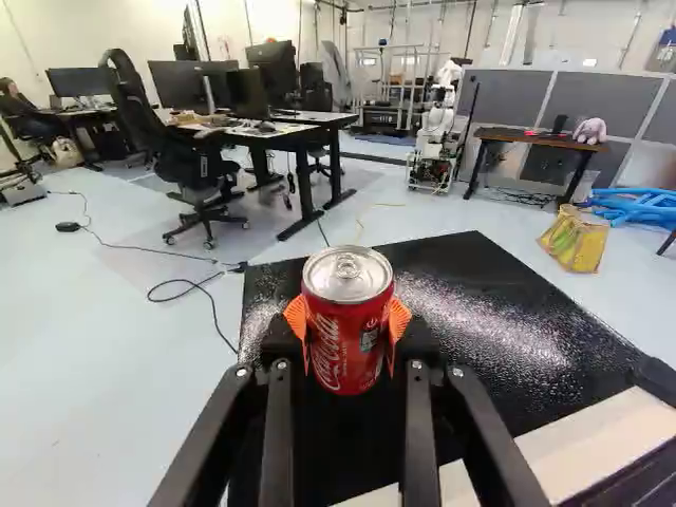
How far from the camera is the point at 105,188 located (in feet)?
9.921

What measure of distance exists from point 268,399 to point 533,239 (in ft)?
8.340

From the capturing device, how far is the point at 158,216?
94.47 inches

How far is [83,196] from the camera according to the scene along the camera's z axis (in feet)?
9.198

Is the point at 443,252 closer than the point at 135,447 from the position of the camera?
Yes

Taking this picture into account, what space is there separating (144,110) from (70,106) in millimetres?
3807

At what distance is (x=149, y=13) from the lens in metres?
3.938

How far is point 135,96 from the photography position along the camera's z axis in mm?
1379

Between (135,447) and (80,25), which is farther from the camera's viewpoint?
(80,25)

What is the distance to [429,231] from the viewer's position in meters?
2.184

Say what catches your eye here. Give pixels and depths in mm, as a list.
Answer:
- red can (345,340): 155 mm

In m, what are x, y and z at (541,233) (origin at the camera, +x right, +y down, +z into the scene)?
(1.666, -0.256, 2.157)

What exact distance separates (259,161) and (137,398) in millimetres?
2764

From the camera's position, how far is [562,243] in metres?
1.826

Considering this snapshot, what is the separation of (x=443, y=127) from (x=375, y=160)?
1.536 meters

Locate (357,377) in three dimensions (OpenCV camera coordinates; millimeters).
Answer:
(7, 82, 181)

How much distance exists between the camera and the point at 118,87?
4.460ft

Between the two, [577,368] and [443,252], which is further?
[443,252]
